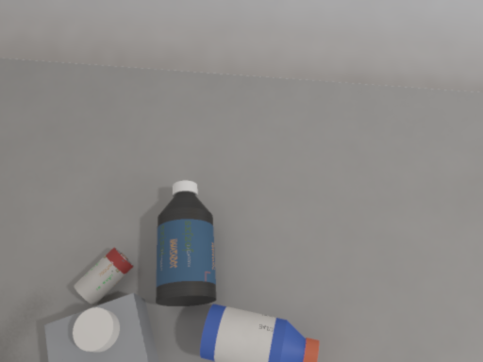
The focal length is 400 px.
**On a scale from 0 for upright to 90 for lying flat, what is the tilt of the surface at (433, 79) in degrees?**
0

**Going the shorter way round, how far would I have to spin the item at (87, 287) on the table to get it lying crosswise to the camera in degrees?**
47

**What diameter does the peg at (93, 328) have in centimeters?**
4.2

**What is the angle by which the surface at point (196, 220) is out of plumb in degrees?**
56

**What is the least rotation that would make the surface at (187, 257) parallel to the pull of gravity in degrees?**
76

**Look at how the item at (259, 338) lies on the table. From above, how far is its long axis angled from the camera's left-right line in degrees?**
13

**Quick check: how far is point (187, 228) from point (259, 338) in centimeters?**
13.6

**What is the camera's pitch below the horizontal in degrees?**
64

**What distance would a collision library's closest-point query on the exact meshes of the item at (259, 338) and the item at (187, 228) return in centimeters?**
0.5

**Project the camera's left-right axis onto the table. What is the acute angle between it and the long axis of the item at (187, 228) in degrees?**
86

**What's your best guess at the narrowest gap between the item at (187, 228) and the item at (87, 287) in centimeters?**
3.6

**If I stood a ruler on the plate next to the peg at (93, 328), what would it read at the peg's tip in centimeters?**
1.8

